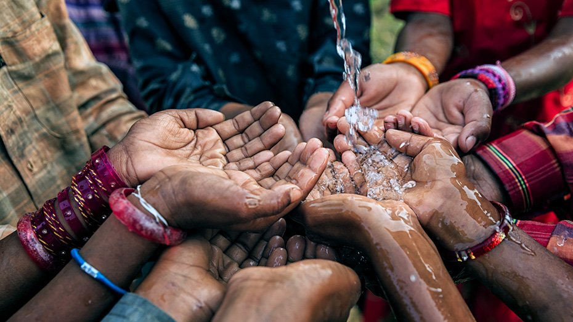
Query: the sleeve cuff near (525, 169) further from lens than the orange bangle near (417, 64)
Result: No.
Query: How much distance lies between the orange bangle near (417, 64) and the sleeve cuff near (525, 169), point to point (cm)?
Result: Roughly 17.5 cm.
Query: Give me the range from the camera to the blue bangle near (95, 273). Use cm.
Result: Roughly 30.6 cm.
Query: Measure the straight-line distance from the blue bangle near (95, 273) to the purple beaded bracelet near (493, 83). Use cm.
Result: Roughly 42.1 cm.
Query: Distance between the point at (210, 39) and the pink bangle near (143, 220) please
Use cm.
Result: Roughly 35.5 cm.
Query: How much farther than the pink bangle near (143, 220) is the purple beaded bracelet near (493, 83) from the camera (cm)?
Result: Roughly 13.6 cm.
